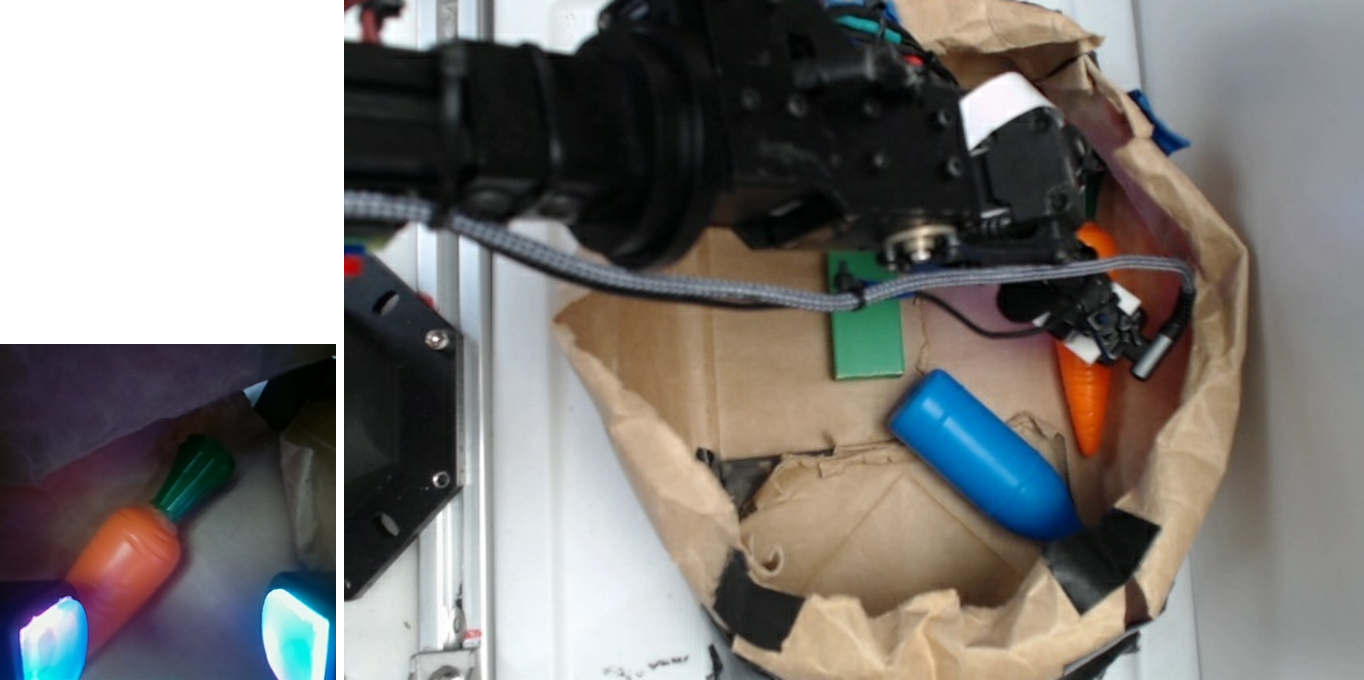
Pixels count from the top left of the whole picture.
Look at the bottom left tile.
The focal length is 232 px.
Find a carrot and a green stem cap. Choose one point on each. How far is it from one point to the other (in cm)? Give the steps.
Carrot: pixel (130, 569), depth ≈ 7.5 cm
Green stem cap: pixel (192, 476), depth ≈ 8.1 cm
Difference in the image plane ≈ 3.7 cm
Depth difference = 8.1 - 7.5 = 0.6 cm
Straight-line distance = √(difference in the image plane² + depth difference²) = √(3.7² + 0.6²) = 3.7 cm
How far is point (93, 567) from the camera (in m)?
0.077
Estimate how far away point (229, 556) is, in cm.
8.9
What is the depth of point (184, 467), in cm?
8.2
